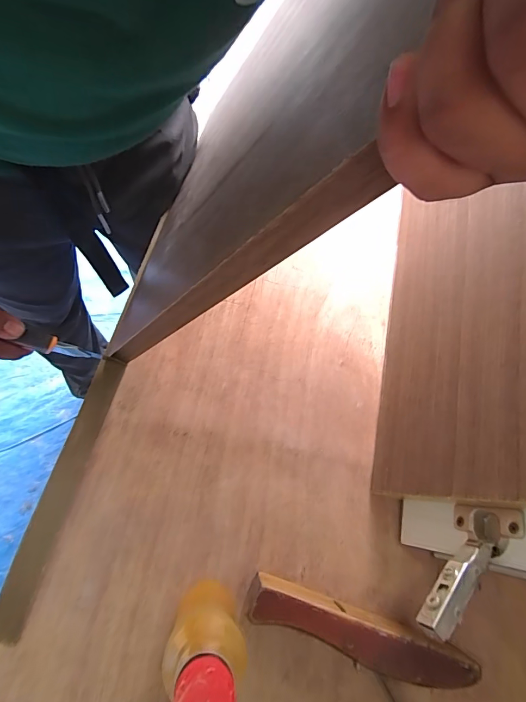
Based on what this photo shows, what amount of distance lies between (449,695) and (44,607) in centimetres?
36.7

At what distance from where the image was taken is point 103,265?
0.524 metres

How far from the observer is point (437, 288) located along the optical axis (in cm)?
41.7

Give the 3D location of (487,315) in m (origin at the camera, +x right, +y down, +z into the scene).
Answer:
(0.201, -0.031, 0.337)

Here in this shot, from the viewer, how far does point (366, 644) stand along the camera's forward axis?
0.306 meters

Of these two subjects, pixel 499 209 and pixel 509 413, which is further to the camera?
pixel 499 209

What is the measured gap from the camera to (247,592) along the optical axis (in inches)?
13.87

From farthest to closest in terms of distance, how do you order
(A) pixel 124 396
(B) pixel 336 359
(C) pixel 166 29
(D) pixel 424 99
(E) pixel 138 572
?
(B) pixel 336 359
(A) pixel 124 396
(E) pixel 138 572
(C) pixel 166 29
(D) pixel 424 99

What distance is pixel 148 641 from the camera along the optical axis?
0.331m

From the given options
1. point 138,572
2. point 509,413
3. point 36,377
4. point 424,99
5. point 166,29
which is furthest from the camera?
point 36,377

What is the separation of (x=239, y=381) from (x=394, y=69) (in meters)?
0.349

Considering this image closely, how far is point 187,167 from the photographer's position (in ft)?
1.630

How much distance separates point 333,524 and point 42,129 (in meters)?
0.419

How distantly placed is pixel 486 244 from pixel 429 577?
33.3 centimetres

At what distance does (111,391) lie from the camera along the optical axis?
0.407 m

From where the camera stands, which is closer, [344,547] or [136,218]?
[344,547]

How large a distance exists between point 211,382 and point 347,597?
0.253 metres

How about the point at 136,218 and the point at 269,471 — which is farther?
the point at 136,218

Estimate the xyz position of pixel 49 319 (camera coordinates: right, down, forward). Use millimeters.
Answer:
(-350, -52, 612)

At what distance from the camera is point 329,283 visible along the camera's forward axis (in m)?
0.500

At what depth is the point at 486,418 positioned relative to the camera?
11.83 inches

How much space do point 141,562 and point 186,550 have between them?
0.136 feet

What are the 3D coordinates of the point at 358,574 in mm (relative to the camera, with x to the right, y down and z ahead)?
(94, 220, 372)
